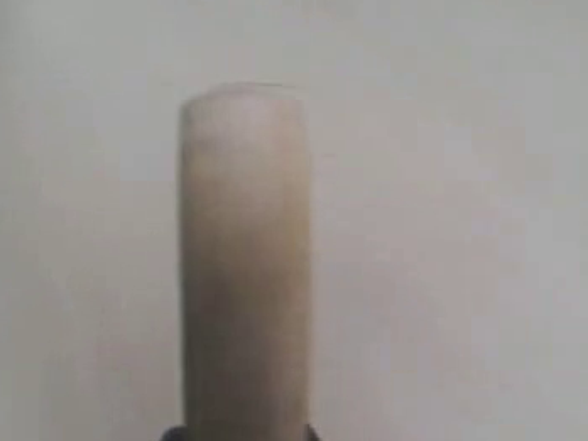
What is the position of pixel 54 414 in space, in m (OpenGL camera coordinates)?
(-0.109, -0.089, -0.370)

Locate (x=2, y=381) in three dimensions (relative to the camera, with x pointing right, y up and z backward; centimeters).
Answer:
(-14.4, -7.9, -39.9)

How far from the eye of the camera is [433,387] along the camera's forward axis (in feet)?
1.02

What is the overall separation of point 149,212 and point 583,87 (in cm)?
23.3

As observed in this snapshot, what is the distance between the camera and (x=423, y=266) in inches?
14.28

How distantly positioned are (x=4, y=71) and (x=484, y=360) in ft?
1.75

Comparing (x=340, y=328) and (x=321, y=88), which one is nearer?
(x=340, y=328)

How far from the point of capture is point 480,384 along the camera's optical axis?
0.31m

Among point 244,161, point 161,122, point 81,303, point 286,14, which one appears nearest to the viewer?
point 244,161

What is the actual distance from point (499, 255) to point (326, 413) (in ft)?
0.32

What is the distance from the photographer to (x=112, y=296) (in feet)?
1.38

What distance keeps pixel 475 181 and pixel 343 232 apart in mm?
64

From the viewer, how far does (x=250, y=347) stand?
0.07 metres

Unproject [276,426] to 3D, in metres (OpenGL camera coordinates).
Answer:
(-0.002, -0.018, -0.074)

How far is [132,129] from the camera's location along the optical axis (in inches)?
21.47

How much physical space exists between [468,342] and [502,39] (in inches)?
8.52

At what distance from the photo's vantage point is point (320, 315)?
36.0 cm

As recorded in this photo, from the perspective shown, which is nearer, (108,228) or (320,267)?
(320,267)

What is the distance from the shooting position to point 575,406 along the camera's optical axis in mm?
288

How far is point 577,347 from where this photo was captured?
0.31 m

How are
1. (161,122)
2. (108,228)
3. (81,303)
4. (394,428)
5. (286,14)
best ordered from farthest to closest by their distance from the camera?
(286,14) → (161,122) → (108,228) → (81,303) → (394,428)

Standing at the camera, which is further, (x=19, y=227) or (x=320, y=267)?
(x=19, y=227)

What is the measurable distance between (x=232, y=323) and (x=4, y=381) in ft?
1.19
